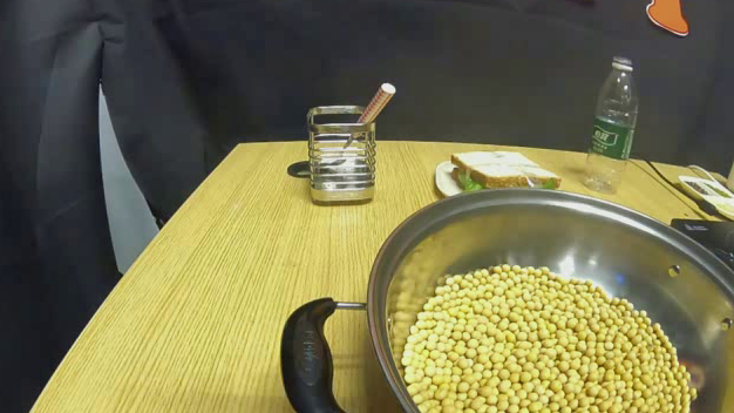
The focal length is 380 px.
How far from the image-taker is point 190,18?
23.23 inches

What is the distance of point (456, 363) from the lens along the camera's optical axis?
20.2 cm

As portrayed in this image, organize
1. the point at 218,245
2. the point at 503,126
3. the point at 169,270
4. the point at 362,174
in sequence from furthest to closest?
the point at 503,126, the point at 362,174, the point at 218,245, the point at 169,270

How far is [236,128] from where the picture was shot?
725 millimetres

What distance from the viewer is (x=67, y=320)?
0.466 meters

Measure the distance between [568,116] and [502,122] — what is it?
0.493 feet

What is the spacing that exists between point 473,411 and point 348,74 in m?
0.639

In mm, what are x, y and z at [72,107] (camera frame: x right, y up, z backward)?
(-495, 214, -471)

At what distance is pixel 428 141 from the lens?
711mm

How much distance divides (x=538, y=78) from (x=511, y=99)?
7.8 centimetres

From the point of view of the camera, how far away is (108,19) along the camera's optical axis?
1.663 ft

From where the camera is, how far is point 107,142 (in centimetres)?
57.6

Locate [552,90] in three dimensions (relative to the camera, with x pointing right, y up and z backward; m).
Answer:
(0.373, 0.266, -0.643)

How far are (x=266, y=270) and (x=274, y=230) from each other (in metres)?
0.068

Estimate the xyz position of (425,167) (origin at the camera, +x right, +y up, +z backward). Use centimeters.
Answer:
(8.5, 6.5, -53.1)

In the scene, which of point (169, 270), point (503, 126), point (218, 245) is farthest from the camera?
point (503, 126)

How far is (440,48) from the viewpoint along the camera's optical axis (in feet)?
2.034

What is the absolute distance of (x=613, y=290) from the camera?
0.262 m

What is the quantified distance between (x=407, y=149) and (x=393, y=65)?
0.195 meters

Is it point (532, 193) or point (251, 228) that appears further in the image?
point (251, 228)

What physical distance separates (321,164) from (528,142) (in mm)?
495

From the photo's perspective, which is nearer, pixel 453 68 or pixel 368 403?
pixel 368 403
